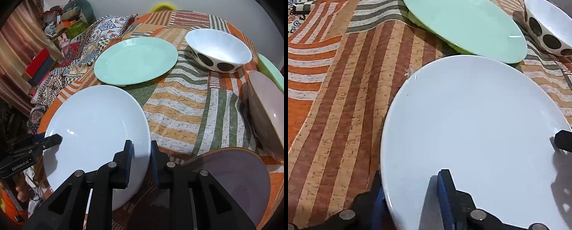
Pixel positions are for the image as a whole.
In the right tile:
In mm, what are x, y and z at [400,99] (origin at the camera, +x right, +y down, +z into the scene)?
(-18, -10, 128)

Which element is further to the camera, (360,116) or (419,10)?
(419,10)

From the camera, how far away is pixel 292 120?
0.146m

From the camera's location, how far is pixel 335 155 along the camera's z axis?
5.42 inches

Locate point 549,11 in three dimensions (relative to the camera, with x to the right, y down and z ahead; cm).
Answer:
(24.7, -21.2, 32.6)

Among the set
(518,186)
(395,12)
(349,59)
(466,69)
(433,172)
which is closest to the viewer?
(433,172)

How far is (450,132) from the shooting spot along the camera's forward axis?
0.469 feet

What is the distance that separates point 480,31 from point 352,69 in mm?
173

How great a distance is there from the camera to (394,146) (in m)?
0.113

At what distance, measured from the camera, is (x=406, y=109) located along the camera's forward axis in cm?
12.8

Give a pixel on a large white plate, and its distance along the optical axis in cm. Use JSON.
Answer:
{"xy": [474, 141], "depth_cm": 14.9}

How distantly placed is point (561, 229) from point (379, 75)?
20.5 centimetres

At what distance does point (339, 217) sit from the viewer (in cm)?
7.2

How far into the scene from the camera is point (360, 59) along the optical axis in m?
0.185

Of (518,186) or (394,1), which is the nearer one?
(518,186)

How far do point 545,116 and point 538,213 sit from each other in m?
0.097

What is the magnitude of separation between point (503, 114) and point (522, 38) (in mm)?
166

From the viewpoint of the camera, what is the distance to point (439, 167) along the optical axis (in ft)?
0.418
